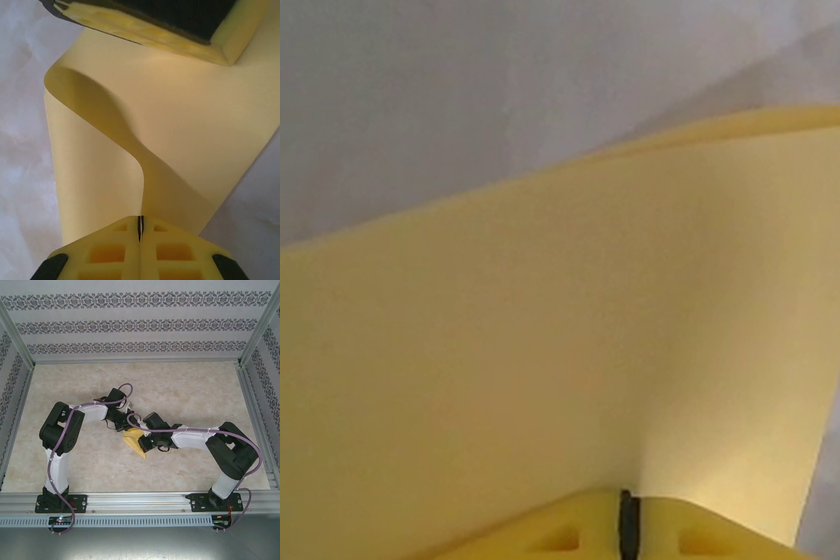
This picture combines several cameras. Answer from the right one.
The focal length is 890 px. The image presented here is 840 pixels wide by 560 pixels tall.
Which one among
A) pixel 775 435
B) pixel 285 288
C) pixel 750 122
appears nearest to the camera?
pixel 285 288

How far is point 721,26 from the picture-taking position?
0.07 meters

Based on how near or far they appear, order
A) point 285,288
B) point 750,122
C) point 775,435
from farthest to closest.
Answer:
point 775,435 > point 750,122 > point 285,288

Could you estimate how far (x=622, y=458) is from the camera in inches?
3.60

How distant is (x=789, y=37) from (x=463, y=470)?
0.162ft

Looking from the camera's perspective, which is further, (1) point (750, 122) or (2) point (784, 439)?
(2) point (784, 439)

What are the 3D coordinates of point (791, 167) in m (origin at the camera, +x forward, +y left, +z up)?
(0.088, -0.024, 0.011)

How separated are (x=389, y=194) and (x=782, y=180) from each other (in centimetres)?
4.4

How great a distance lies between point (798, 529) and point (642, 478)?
0.05 m

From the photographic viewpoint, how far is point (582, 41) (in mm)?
67

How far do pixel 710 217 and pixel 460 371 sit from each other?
2.8 cm

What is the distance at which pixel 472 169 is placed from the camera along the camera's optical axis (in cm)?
6.5

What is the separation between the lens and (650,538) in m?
0.08

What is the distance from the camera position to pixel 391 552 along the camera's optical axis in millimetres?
76

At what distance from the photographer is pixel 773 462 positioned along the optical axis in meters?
0.11

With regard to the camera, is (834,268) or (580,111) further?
(834,268)

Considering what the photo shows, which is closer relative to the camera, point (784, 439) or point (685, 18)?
point (685, 18)

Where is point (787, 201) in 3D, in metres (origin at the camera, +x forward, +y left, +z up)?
(0.090, -0.024, 0.008)

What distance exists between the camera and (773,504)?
11.9 cm

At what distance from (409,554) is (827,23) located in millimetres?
63

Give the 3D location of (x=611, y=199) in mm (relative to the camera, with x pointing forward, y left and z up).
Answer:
(75, -4, 7)

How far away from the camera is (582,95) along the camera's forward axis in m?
0.07
